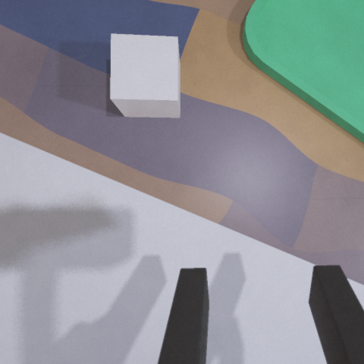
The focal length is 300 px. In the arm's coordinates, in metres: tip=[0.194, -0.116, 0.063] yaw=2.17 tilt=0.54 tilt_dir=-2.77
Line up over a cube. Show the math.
Cube: at (146, 75)
Where the gripper would land: (228, 247)
Error right in the image ≈ -0.048 m
Error up in the image ≈ 0.103 m
Image right, in the arm's axes = (cos(yaw), sin(yaw)) = (cos(2.17), sin(2.17)) = (-0.564, 0.826)
Image up, in the arm's axes = (-sin(yaw), cos(yaw)) = (-0.826, -0.564)
Move = error right * image right + error up * image up = -0.048 * (-0.564, 0.826) + 0.103 * (-0.826, -0.564) = (-0.058, -0.098) m
New position = tip + move = (0.194, -0.116) + (-0.058, -0.098) = (0.136, -0.214) m
Length of the move = sqrt((-0.058)^2 + (-0.098)^2) = 0.114 m
Already lined up (within 0.02 m)? 0.114 >= 0.02, so no
